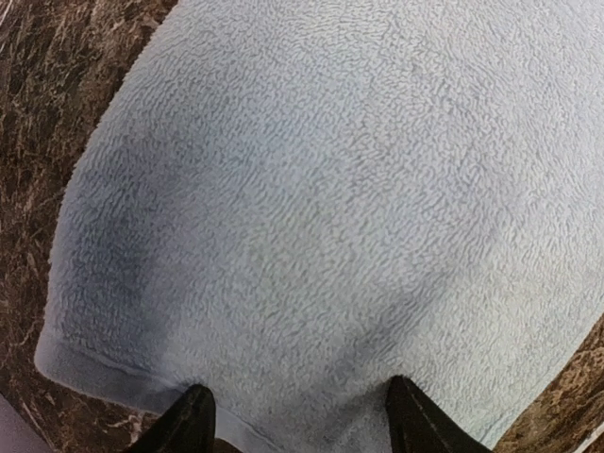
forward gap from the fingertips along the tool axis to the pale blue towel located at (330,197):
1.8 centimeters
